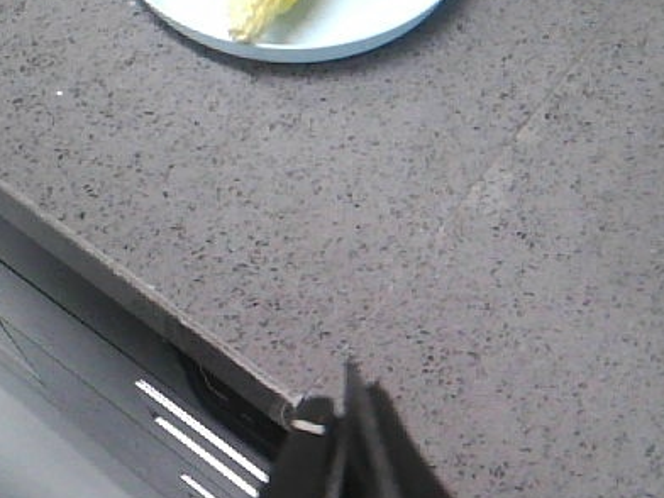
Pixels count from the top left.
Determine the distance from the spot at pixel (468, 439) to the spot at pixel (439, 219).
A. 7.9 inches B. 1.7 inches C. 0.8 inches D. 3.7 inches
D

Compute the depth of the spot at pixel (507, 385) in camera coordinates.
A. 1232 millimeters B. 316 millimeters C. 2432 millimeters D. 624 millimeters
B

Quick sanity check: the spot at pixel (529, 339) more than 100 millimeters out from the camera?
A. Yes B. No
A

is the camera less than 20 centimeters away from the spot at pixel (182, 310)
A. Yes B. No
B

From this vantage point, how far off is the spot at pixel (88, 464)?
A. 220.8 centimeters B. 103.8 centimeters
B

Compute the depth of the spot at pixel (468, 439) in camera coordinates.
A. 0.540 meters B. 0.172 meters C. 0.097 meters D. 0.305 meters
D

